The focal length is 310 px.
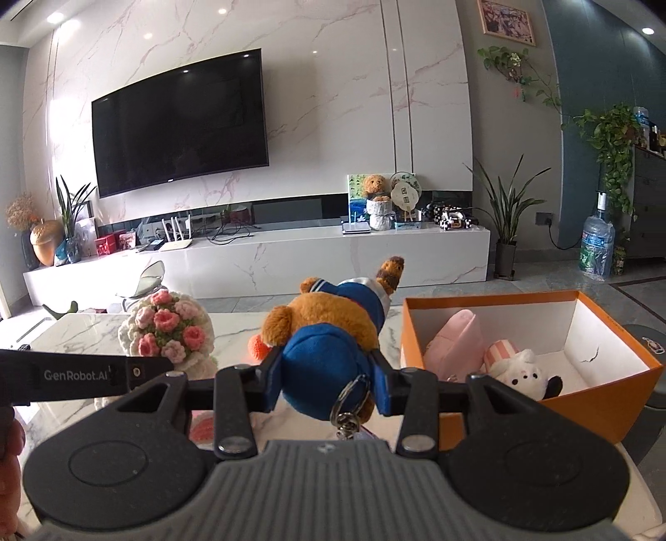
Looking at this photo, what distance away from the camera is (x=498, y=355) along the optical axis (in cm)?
34.5

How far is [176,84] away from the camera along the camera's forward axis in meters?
1.394

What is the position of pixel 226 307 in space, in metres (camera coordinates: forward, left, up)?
(1.634, 0.548, -0.145)

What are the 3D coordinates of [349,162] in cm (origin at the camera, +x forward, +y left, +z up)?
(170.4, -12.4, 67.7)

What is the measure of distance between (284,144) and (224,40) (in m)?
0.816

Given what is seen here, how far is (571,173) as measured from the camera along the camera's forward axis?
165.1 centimetres

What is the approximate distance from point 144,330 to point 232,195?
1.746 m

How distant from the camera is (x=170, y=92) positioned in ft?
4.630

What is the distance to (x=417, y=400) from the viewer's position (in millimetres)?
78

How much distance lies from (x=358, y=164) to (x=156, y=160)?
3.978 ft

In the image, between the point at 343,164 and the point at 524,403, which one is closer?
the point at 524,403

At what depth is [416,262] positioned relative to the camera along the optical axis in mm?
1642

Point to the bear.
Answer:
(329, 325)

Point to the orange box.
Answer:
(604, 400)

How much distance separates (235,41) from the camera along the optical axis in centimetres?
140.5

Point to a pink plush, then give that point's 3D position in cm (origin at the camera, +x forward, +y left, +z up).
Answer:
(454, 346), at (34.6, -15.1, -7.8)

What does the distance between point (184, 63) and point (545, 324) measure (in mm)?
2150

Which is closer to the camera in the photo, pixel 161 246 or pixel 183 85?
pixel 183 85

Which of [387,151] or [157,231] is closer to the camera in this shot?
[387,151]

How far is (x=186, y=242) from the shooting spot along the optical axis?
5.640 feet

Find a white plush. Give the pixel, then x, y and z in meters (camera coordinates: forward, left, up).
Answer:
[525, 375], at (0.299, -0.231, -0.110)
